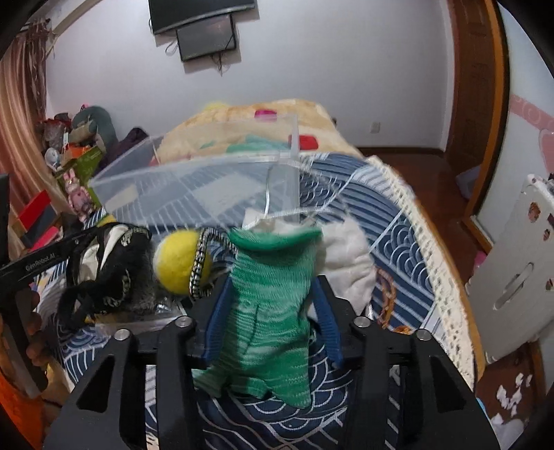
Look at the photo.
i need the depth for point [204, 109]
1.37 meters

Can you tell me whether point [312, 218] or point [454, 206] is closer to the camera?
Point [312, 218]

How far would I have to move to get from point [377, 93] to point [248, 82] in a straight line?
1.02 meters

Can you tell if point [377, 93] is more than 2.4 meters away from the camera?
No

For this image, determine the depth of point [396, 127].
1.49 meters

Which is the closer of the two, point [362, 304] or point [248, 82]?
Point [362, 304]

